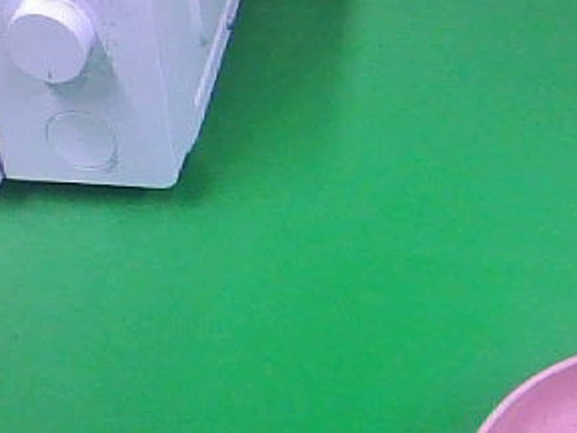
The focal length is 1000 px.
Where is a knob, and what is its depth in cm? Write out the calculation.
Pixel: (47, 33)
Edges: (31, 75), (69, 0)
Size in pixels = √((69 − 31)² + (75 − 0)²) = 84 px
Actual size ≈ 3.9 cm
Distance from the camera = focal length × actual size / size in pixels = 1000 × 3.9 / 84 = 46.4 cm
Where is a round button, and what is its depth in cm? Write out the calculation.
Pixel: (83, 139)
Edges: (49, 140), (115, 140)
Size in pixels = 115 − 49 = 66 px
Actual size ≈ 3.4 cm
Distance from the camera = focal length × actual size / size in pixels = 1000 × 3.4 / 66 = 51.5 cm
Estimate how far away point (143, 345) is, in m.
0.470
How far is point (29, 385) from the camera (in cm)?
45.4
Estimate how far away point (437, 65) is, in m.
0.628
